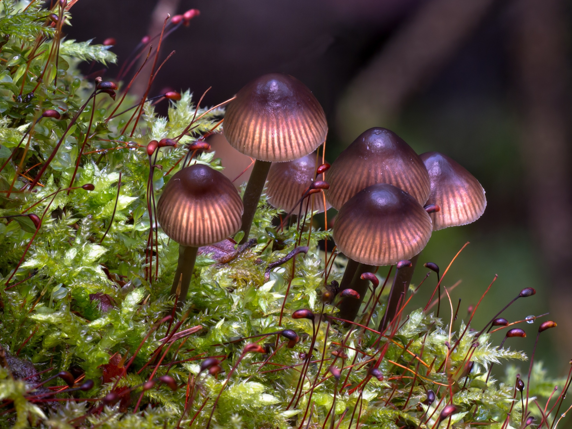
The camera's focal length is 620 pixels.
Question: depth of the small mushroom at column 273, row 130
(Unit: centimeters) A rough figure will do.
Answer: ~7 cm

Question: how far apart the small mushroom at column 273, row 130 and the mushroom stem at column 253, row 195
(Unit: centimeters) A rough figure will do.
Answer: ~1 cm

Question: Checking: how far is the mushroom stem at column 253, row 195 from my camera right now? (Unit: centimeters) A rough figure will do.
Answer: ~8 cm

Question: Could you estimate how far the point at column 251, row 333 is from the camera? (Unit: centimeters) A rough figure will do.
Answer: ~7 cm

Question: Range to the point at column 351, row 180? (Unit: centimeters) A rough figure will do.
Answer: ~7 cm

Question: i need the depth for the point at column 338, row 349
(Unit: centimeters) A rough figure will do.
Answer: ~7 cm

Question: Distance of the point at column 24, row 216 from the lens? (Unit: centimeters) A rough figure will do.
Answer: ~7 cm

